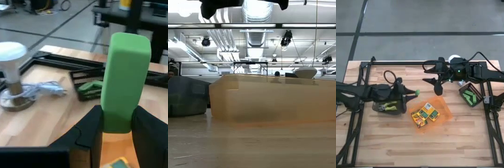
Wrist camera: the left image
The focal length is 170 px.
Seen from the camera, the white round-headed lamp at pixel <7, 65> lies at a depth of 429 mm.
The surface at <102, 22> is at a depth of 966 mm.
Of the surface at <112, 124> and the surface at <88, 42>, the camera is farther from the surface at <88, 42>.
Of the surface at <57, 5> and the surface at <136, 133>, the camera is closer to the surface at <136, 133>.
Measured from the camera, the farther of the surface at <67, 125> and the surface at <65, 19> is the surface at <65, 19>.
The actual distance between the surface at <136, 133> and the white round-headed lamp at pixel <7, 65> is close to 408 mm.
